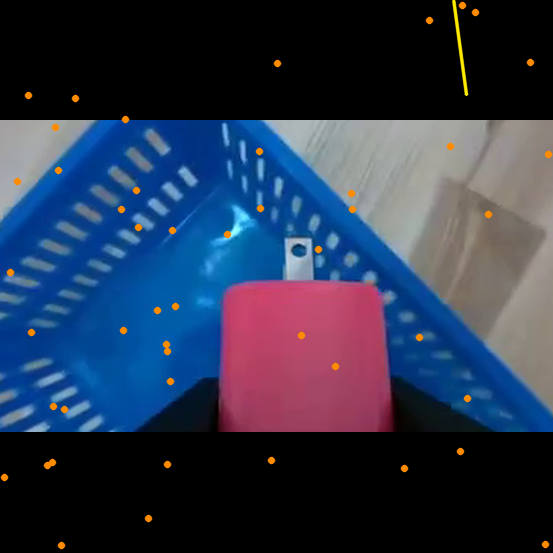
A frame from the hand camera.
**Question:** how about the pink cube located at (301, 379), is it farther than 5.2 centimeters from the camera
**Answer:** yes

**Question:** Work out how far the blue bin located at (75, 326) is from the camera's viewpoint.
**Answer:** The depth at the blue bin located at (75, 326) is 17.2 centimeters.

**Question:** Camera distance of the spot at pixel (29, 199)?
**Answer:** The z-distance from the camera to the spot at pixel (29, 199) is 12.5 centimeters.

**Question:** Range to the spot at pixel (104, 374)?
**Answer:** From the viewpoint of this photo, the spot at pixel (104, 374) is 17.3 centimeters away.

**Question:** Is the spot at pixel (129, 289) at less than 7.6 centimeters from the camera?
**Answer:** no

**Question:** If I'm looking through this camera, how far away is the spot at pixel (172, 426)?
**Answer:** The depth at the spot at pixel (172, 426) is 7.8 centimeters.

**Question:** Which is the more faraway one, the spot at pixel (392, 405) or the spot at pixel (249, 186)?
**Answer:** For the spot at pixel (392, 405) versus the spot at pixel (249, 186), the deeper object is the spot at pixel (249, 186).

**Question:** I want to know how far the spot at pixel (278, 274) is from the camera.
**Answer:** The distance from the camera to the spot at pixel (278, 274) is 17.4 centimeters.

